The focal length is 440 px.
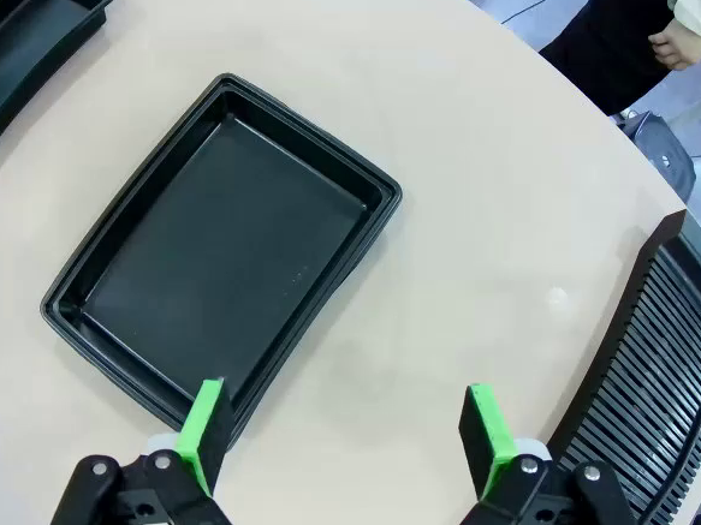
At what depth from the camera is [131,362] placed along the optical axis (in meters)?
0.228

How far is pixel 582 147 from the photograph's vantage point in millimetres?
328

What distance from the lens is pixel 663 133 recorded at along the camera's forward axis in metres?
0.985

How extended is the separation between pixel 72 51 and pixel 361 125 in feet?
0.786

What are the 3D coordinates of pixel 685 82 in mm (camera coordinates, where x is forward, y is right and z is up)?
(1487, 1624, 880)

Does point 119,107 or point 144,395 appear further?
point 119,107

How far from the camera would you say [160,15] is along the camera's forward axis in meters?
0.283

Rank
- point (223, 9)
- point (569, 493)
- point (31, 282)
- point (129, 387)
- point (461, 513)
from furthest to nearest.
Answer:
point (223, 9) > point (461, 513) > point (31, 282) > point (129, 387) > point (569, 493)

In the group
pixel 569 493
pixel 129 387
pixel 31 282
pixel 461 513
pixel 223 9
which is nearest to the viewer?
pixel 569 493

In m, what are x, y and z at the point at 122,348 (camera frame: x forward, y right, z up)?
(0.234, -0.140, -0.053)

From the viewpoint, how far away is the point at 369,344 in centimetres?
26.7

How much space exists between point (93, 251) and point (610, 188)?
0.397 metres

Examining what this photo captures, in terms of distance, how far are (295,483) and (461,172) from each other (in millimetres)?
241

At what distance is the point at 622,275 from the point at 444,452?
0.689 ft

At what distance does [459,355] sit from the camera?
0.277 meters

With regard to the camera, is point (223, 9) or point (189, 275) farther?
point (223, 9)

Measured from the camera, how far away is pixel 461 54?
322mm

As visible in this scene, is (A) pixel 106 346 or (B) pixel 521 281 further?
(B) pixel 521 281

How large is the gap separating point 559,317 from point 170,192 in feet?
0.950

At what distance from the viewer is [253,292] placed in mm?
257

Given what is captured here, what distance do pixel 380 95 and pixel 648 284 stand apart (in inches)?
10.34

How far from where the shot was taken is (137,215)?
245 mm

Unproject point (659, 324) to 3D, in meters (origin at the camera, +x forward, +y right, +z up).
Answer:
(0.289, 0.256, -0.050)
